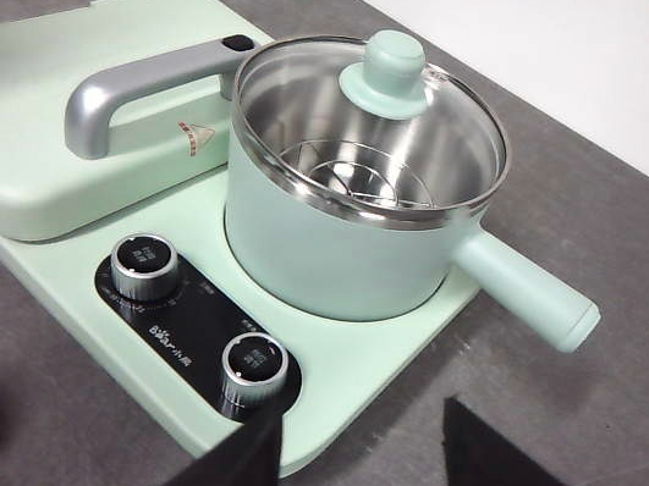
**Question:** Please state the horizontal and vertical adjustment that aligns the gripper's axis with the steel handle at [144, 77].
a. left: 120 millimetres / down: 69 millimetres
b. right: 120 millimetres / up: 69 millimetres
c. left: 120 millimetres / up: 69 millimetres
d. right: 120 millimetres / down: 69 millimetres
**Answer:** c

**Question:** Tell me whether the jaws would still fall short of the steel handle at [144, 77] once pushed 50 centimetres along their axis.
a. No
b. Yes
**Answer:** a

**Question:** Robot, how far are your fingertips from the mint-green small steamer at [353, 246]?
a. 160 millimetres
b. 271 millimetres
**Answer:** a

